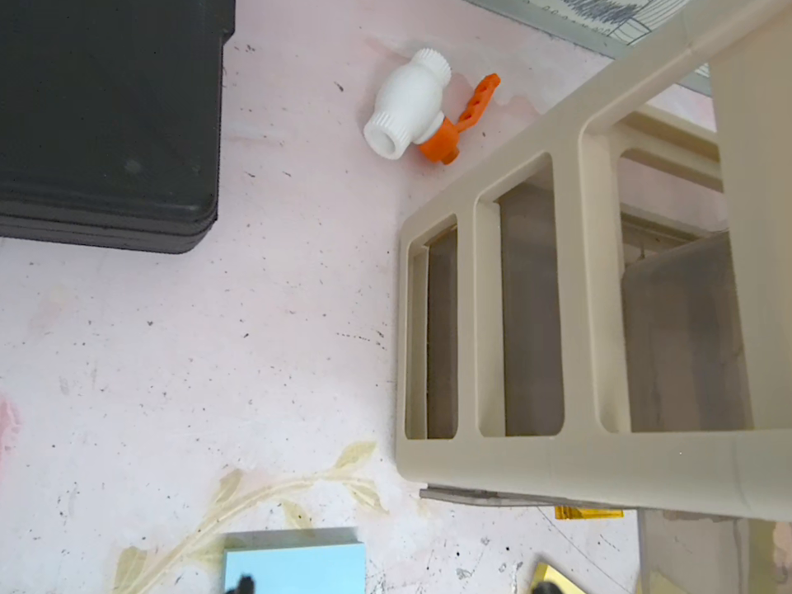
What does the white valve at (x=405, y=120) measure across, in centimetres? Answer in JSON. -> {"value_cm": 4.6}
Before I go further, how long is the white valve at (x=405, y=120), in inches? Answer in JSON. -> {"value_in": 2.9}
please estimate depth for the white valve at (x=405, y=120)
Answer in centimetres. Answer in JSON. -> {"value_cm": 36.3}
